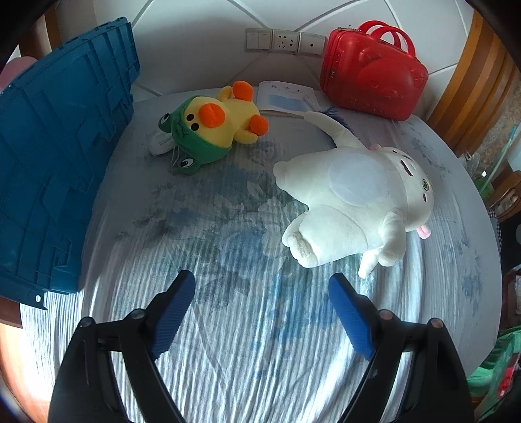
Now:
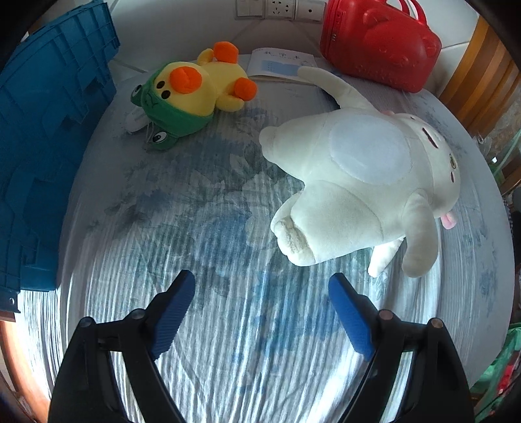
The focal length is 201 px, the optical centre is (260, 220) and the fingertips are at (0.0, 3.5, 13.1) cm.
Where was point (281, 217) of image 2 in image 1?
[291, 231]
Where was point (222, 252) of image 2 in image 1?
[244, 260]
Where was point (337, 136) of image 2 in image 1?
[334, 171]
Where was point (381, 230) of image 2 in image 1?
[366, 240]
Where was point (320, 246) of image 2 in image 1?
[321, 252]
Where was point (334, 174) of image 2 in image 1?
[331, 200]
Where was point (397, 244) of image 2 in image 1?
[379, 251]
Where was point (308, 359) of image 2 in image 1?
[313, 345]
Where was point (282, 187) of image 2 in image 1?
[290, 209]
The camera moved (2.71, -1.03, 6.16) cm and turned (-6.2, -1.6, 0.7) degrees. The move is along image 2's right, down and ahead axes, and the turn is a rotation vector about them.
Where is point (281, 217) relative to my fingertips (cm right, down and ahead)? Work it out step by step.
Match in image 1: (291, 231)
Lens distortion: small
Corrected for the turn = (291, 231) rotated by (6.2, 1.6, -0.7) degrees = (297, 209)
Disparity in x = 297 − 281 = 16 px
Pixels from centre = 297 − 260 = 37 px
Depth = (focal length × move right − pixels from centre × move ahead) ÷ disparity = (201 × 2.71 − 37 × 6.16) ÷ 16 = (544.71 − 227.92) ÷ 16 = 316.79 ÷ 16 = 19.8 cm
Right of the camera = (x − centre x) × depth ÷ focal length = (281 − 260) × 19.8 ÷ 201 = 2.1 cm
Down from the camera = (y − centre y) × depth ÷ focal length = (217 − 220) × 19.8 ÷ 201 = -0.3 cm
From the fingertips = (right, down, depth) − fingertips = (2.1, -0.3, 19.8) − (0.0, 3.5, 13.1) = (2.1, -3.8, 6.7) cm
Between the fingers? no
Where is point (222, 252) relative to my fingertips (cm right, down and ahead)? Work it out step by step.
Match in image 1: (244, 260)
Lens distortion: small
Corrected for the turn = (244, 260) rotated by (6.2, 1.6, -0.7) degrees = (250, 238)
Disparity in x = 250 − 222 = 28 px
Pixels from centre = 250 − 260 = -10 px
Depth = (focal length × move right − pixels from centre × move ahead) ÷ disparity = (201 × 2.71 − (-10) × 6.16) ÷ 28 = (544.71 − (-61.6)) ÷ 28 = 606.31 ÷ 28 = 21.7 cm
Right of the camera = (x − centre x) × depth ÷ focal length = (222 − 260) × 21.7 ÷ 201 = -4.1 cm
Down from the camera = (y − centre y) × depth ÷ focal length = (252 − 220) × 21.7 ÷ 201 = 3.5 cm
From the fingertips = (right, down, depth) − fingertips = (-4.1, 3.5, 21.7) − (0.0, 3.5, 13.1) = (-4.1, 0.0, 8.6) cm
Between the fingers? no
